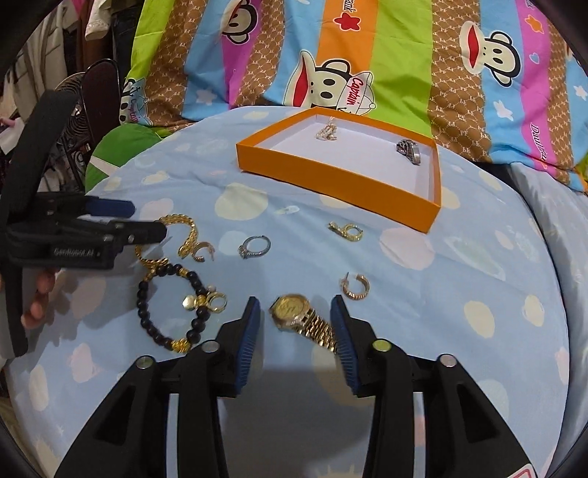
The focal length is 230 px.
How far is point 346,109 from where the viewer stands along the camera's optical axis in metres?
0.425

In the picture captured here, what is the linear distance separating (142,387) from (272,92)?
0.609 meters

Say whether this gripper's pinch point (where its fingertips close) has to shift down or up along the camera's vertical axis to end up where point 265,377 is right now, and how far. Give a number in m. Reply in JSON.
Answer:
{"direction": "down", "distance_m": 0.033}

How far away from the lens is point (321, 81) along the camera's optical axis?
413 millimetres

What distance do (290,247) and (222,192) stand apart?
0.101 metres

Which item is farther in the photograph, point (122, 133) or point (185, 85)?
point (185, 85)

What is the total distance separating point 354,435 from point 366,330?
0.062 meters

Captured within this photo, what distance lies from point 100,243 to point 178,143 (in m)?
0.302

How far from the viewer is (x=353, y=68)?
39.8 centimetres

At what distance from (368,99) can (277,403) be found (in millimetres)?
562

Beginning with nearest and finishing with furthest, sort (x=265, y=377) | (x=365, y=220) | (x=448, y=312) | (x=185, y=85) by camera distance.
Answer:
(x=265, y=377)
(x=448, y=312)
(x=365, y=220)
(x=185, y=85)

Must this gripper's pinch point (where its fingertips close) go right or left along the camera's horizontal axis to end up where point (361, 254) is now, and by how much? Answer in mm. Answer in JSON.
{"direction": "right", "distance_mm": 48}

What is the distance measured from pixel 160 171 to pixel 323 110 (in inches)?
10.91

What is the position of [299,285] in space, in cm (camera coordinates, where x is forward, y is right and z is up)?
(14.7, 0.3, -2.5)

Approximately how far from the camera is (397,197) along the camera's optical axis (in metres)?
0.172

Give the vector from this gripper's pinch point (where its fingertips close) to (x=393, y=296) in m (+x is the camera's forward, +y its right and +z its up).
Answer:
(0.011, 0.064, 0.004)

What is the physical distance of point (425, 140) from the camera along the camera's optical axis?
28.5 cm

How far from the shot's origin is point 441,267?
155 mm

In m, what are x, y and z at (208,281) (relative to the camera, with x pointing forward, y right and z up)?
(0.149, -0.060, -0.024)

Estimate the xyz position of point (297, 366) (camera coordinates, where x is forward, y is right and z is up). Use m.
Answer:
(0.113, 0.001, -0.065)

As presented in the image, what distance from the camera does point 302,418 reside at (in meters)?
0.092

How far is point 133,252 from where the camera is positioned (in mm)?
166

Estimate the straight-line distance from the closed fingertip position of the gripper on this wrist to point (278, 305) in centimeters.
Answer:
1.1

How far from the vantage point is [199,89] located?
50.8 centimetres

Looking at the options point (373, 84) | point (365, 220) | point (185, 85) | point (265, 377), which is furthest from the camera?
point (185, 85)

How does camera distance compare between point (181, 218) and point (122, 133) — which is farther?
point (122, 133)

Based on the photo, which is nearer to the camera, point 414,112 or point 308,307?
point 308,307
